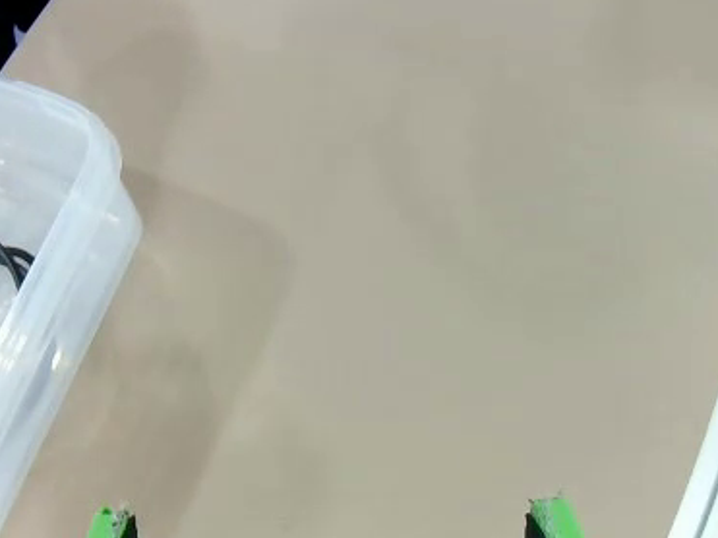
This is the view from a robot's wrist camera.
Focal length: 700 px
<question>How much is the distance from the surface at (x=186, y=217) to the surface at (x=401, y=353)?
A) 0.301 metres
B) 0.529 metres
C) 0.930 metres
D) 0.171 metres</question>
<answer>D) 0.171 metres</answer>
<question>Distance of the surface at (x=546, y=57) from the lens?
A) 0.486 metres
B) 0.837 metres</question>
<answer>A) 0.486 metres</answer>
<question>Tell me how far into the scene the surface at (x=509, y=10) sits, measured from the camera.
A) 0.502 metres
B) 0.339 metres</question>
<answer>A) 0.502 metres</answer>
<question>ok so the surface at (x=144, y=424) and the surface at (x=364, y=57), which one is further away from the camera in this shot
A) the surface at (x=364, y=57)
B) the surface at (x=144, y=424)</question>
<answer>A) the surface at (x=364, y=57)</answer>
